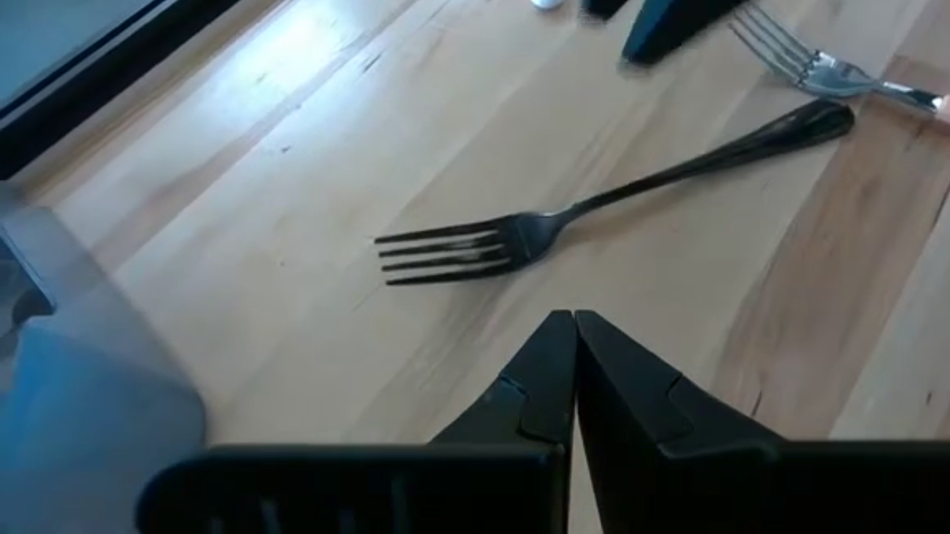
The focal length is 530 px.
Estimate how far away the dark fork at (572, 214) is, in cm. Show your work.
Real size ≈ 20.3 cm
Endpoints: (391, 271), (851, 127)
Size in the image = √((851 − 391)² + (271 − 127)²) = 482 px
Distance from the camera = focal length × real size / size in the image = 530 × 20.3 / 482 = 22.3 cm
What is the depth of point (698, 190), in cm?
22.0
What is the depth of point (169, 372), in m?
0.206
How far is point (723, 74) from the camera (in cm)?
24.7
